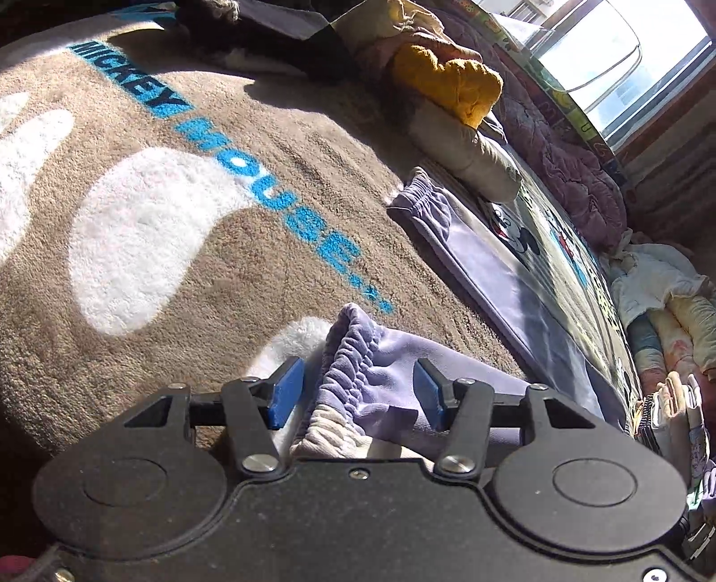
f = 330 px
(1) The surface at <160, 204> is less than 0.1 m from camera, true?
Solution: Nope
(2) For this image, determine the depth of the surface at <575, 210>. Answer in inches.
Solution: Measured from the camera, the surface at <575, 210> is 48.9 in away.
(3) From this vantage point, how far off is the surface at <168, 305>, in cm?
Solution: From where the picture was taken, the surface at <168, 305> is about 12.7 cm away.
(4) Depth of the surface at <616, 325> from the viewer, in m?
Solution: The surface at <616, 325> sits 0.798 m from the camera.
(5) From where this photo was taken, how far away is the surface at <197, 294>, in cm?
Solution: The distance between the lens and the surface at <197, 294> is 13.8 cm.
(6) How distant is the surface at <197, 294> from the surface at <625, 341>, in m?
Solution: The actual distance between the surface at <625, 341> and the surface at <197, 294> is close to 1.167 m.
